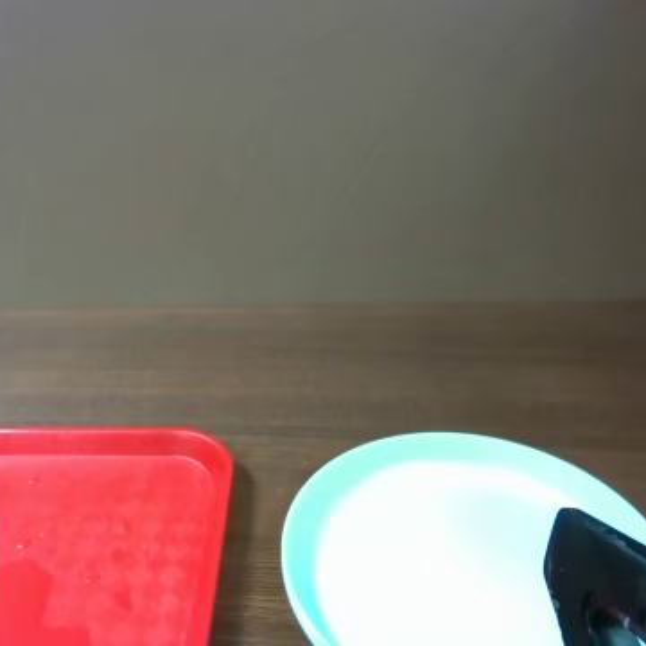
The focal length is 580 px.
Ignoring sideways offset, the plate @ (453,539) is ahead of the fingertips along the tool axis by 173 mm.
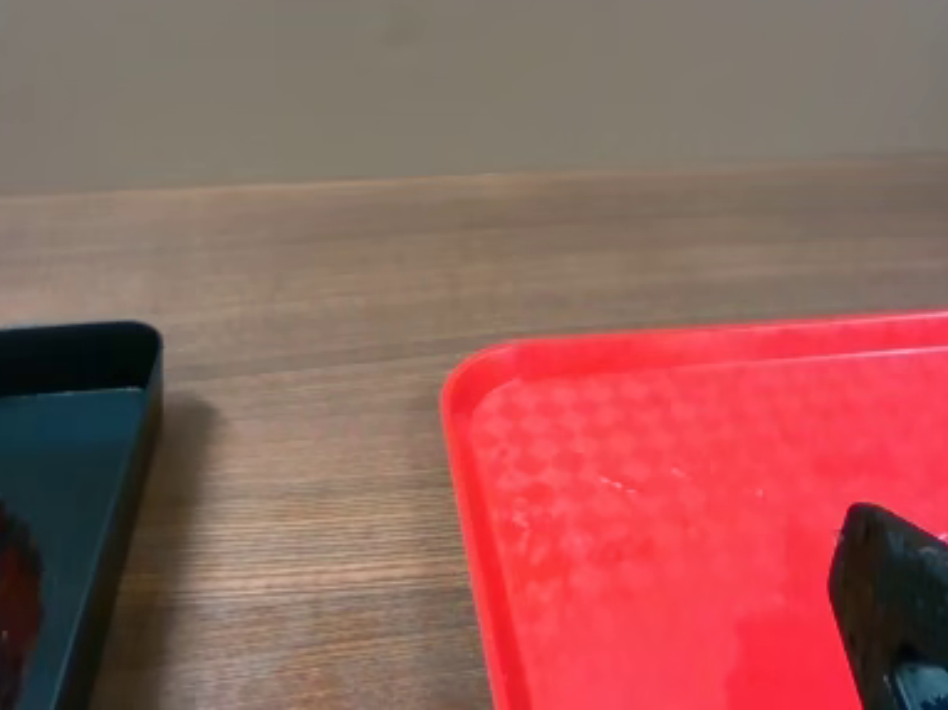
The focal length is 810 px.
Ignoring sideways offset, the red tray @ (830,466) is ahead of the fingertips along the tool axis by 198 mm.
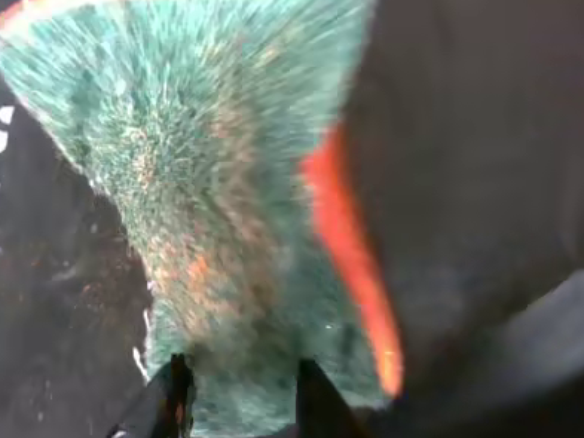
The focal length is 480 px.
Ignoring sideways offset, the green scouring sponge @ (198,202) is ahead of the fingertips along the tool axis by 20 mm.
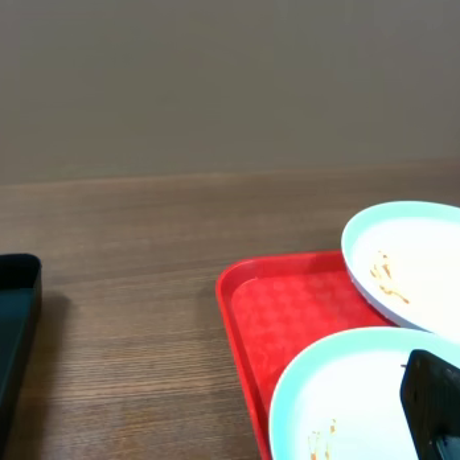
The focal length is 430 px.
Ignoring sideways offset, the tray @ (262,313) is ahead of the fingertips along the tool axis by 216 mm.
